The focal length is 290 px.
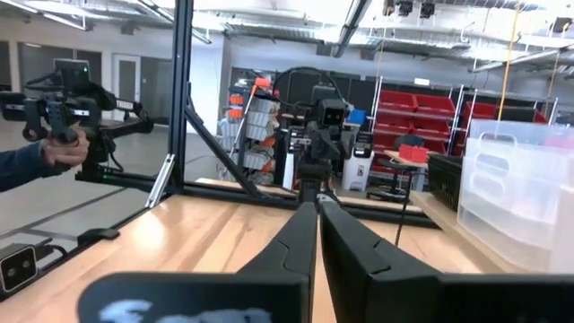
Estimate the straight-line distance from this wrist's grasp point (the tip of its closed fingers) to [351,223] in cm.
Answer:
2.6

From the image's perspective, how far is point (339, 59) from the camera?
4551 mm

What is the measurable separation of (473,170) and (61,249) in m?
0.572

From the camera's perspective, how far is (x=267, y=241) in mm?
576

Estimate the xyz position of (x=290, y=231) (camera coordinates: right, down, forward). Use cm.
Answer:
(0.0, 1.8, 7.9)

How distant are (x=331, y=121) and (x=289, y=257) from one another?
0.561 metres

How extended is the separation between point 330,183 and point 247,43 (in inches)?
170.87

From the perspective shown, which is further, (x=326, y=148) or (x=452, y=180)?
(x=326, y=148)

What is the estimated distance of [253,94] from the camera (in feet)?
9.347

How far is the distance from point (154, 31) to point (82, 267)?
4955 mm

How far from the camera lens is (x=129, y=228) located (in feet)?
1.832

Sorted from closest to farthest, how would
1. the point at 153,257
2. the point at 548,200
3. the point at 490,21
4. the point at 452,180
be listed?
1. the point at 548,200
2. the point at 452,180
3. the point at 153,257
4. the point at 490,21

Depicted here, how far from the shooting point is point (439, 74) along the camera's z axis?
14.264 feet

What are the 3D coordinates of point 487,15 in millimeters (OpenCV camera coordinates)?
(2573, -1921, 3743)

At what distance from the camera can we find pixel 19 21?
443.9cm

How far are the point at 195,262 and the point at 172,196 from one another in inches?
13.76

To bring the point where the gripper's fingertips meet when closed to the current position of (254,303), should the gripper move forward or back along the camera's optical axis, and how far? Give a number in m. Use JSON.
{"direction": "back", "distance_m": 0.073}

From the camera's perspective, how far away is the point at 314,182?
29.75 inches

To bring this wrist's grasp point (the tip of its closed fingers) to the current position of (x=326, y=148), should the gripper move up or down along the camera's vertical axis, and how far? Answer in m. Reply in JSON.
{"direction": "up", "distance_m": 0.049}

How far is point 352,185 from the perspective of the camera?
13.360 ft

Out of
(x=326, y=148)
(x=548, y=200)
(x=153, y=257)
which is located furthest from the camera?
(x=326, y=148)

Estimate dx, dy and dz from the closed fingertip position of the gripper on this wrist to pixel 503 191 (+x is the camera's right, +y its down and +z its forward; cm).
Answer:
(19.2, 0.8, 16.4)

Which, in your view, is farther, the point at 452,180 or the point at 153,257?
the point at 153,257

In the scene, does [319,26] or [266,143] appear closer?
[266,143]

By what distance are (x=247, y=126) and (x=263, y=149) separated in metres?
0.384

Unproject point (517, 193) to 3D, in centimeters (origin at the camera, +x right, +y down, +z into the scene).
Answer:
(20.2, 2.6, 25.6)

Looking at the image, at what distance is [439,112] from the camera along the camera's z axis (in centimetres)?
360.5
